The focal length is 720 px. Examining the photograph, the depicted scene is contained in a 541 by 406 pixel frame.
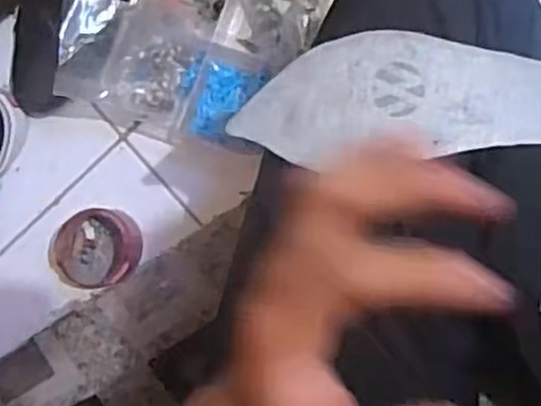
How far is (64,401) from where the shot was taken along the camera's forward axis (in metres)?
0.53

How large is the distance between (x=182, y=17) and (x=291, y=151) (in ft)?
0.71

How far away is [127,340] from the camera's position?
21.18 inches

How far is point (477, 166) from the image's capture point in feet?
1.28

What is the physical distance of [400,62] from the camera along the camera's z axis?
0.37 metres

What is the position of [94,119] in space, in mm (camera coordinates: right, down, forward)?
(-146, -69, 589)

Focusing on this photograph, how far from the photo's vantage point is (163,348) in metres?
0.54

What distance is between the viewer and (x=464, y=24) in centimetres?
37.2

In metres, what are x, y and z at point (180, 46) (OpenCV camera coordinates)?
(-0.072, -0.124, 0.561)

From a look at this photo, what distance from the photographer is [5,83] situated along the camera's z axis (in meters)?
0.59

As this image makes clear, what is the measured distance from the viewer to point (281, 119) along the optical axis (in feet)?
1.28

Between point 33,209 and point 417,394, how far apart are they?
13.52 inches

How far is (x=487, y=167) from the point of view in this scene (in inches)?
15.46

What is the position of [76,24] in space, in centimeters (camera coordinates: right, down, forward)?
(-14.2, -13.1, 51.3)
